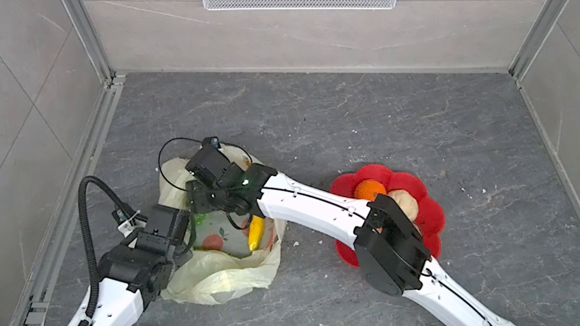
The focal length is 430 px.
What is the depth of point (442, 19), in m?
1.13
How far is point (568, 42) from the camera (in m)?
1.06
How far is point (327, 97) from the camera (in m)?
1.18
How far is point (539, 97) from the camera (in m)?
1.19
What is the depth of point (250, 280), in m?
0.69
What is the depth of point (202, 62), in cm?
123.9
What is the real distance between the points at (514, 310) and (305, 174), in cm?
49.9
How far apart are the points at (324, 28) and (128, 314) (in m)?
0.83
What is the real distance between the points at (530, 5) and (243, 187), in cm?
88.6
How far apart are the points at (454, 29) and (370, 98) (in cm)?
28.9
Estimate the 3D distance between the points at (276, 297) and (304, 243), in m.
0.13
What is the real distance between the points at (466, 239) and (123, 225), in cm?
69.0
